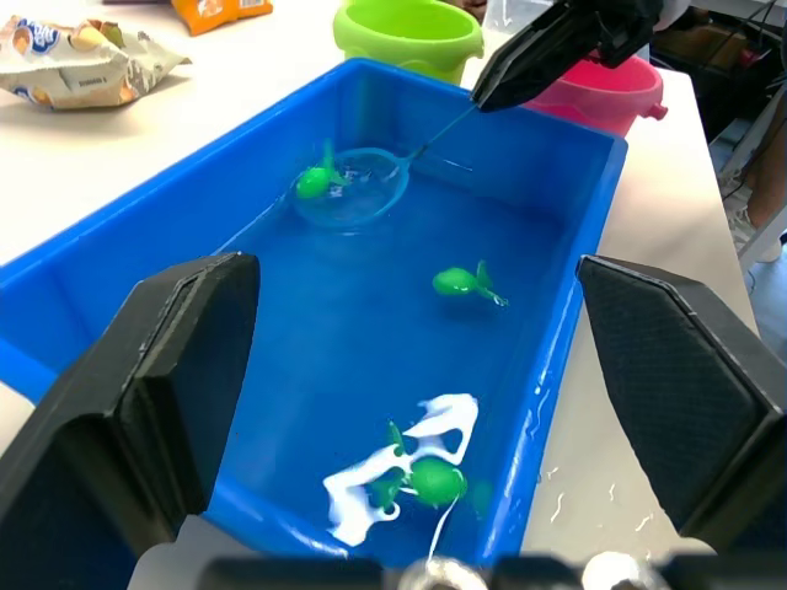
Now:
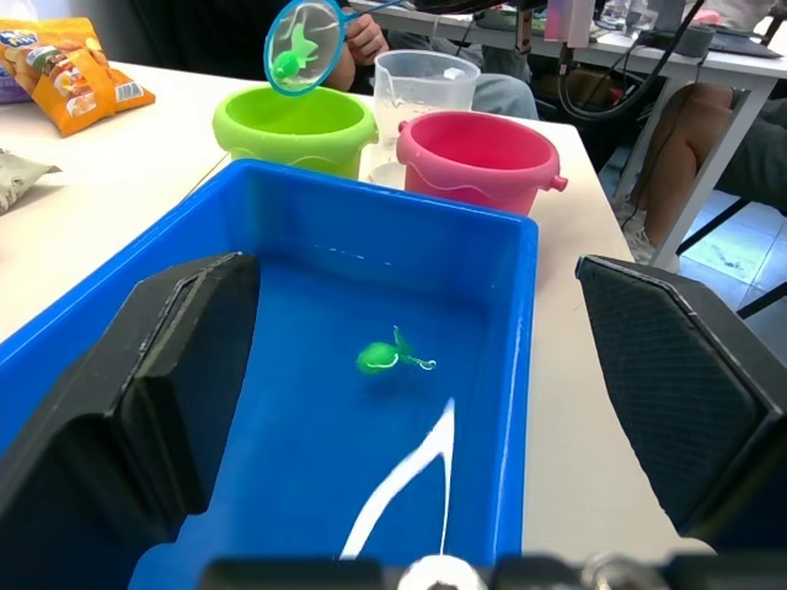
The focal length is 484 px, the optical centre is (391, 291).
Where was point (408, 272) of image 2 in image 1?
[495, 182]
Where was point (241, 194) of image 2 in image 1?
[353, 90]
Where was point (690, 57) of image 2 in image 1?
out of view
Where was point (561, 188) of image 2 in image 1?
[659, 117]
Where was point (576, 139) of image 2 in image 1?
[687, 88]
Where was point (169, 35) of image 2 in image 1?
out of view
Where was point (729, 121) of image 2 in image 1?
out of view
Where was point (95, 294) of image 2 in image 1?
[231, 147]
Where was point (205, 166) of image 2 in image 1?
[315, 74]
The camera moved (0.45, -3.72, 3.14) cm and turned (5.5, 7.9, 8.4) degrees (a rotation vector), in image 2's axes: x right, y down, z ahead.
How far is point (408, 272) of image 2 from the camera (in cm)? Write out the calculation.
Match in image 1: (495, 182)
Lens distortion: small
Corrected for the turn = (495, 182) rotated by (-5.5, -7.9, -8.4) degrees = (413, 223)
Parallax in y = 223 - 272 = -49 px
Pixels from centre = 223 - 291 = -68 px
Depth = (focal length · move down - pixels from centre · move ahead) / parallax = (484 · (-3.72) - (-68) · 3.14) / (-49) = (-1800.48 - (-213.52)) / (-49) = -1586.96 / (-49) = 32.4 cm
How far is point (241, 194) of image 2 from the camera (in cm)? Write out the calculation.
Match in image 1: (353, 90)
Lens distortion: small
Corrected for the turn = (353, 90) rotated by (-5.5, -7.9, -8.4) degrees = (262, 151)
Parallax in y = 151 - 194 = -43 px
Pixels from centre = 151 - 291 = -140 px
Depth = (focal length · move down - pixels from centre · move ahead) / parallax = (484 · (-3.72) - (-140) · 3.14) / (-43) = (-1800.48 - (-439.6)) / (-43) = -1360.88 / (-43) = 31.6 cm
